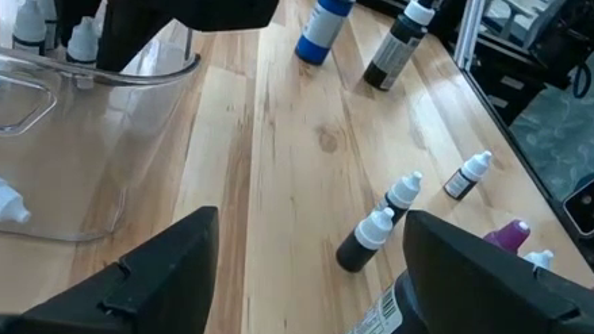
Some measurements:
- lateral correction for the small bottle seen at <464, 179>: Right
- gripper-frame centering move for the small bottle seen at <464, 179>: 14.4 cm to the right / 8.9 cm down
